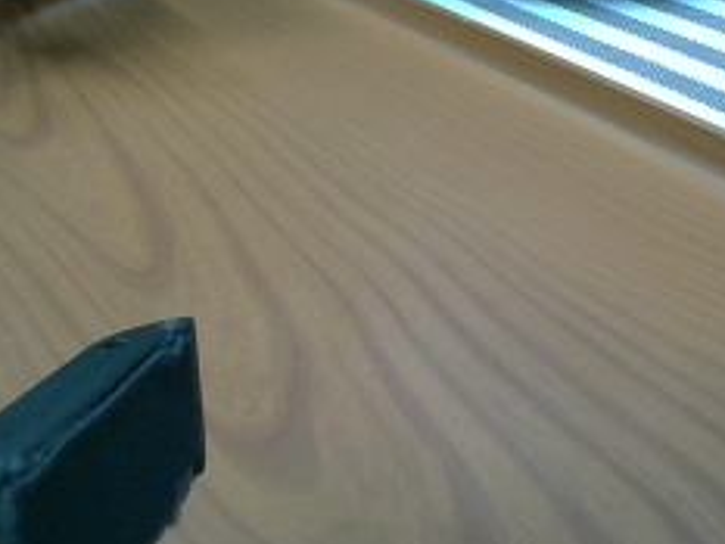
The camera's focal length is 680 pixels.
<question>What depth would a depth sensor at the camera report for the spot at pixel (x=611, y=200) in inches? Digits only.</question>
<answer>7.3</answer>
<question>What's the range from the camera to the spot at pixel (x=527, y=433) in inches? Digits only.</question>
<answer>5.6</answer>
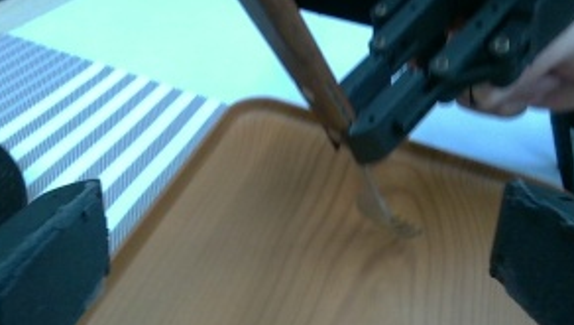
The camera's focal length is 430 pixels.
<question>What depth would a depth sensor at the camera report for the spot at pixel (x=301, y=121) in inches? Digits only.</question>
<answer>13.4</answer>
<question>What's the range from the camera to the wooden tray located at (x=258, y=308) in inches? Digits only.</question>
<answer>8.7</answer>
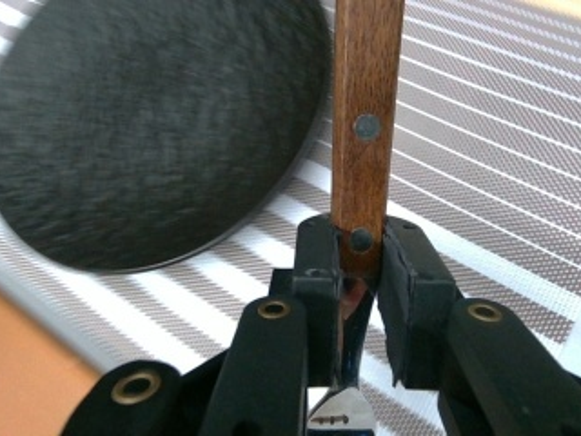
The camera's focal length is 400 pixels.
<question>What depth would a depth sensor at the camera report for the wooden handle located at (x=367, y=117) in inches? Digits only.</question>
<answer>3.2</answer>
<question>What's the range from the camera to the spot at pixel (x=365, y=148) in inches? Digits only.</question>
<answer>3.3</answer>
